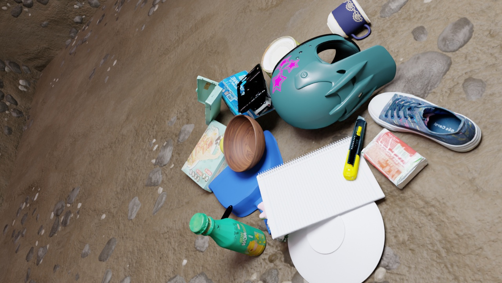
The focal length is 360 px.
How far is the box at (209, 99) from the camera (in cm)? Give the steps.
Edge pixels: (209, 79), (206, 124)
True size across the line of sight ≈ 14.1 cm
Size in the image = sqrt((209 - 206)^2 + (124 - 79)^2) = 45 px
Depth = focal length * true size / size in the image = 360 * 14.1 / 45 = 112.8 cm
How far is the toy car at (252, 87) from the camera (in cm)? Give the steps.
Edge pixels: (257, 64), (257, 116)
True size across the line of sight ≈ 14.1 cm
Size in the image = 116 - 64 = 52 px
Depth = focal length * true size / size in the image = 360 * 14.1 / 52 = 97.6 cm
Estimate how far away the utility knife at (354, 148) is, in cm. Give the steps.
Edge pixels: (361, 116), (348, 180)
True size across the line of sight ≈ 14.6 cm
Size in the image = sqrt((361 - 348)^2 + (180 - 116)^2) = 65 px
Depth = focal length * true size / size in the image = 360 * 14.6 / 65 = 80.9 cm
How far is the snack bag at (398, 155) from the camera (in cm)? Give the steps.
Edge pixels: (373, 138), (415, 175)
True size across the line of sight ≈ 11.6 cm
Size in the image = sqrt((415 - 373)^2 + (175 - 138)^2) = 56 px
Depth = focal length * true size / size in the image = 360 * 11.6 / 56 = 74.6 cm
